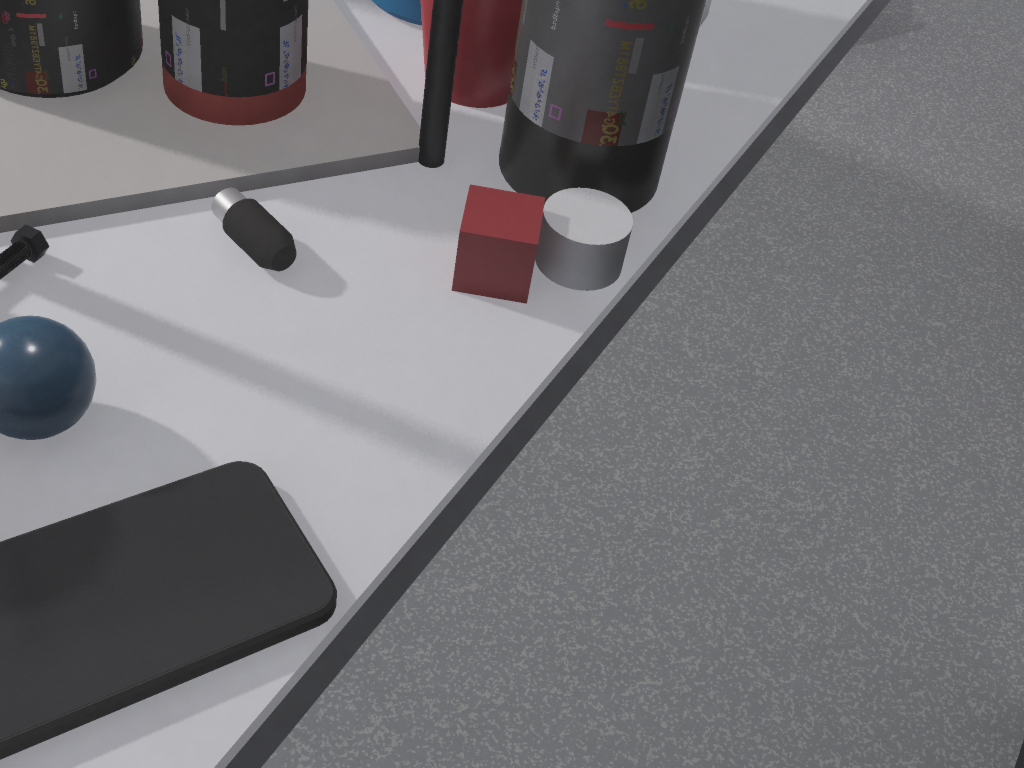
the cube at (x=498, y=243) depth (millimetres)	531
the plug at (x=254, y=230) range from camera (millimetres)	536
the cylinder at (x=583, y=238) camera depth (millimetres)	547
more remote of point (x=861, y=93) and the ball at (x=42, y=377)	point (x=861, y=93)
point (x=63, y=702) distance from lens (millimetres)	389
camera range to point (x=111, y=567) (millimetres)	424
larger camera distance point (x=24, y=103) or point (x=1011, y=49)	point (x=1011, y=49)
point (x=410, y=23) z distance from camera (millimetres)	696
